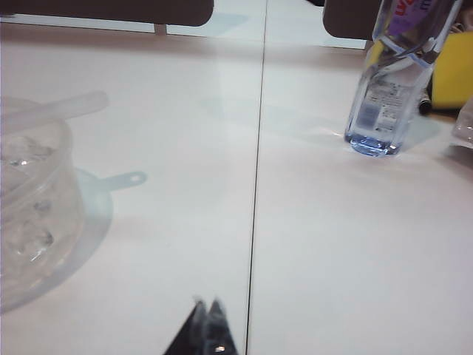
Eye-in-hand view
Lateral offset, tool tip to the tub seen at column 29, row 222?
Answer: 12.5 cm to the left
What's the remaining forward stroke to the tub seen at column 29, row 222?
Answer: 10.0 cm
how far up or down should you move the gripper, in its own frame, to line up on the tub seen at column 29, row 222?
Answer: 5.3 cm down
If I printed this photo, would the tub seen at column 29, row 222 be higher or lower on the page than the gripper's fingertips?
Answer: higher
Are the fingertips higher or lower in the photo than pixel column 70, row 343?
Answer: higher
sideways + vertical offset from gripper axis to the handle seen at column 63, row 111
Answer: 20.8 cm to the left; 6.2 cm down
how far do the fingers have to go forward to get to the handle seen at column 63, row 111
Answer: 31.5 cm
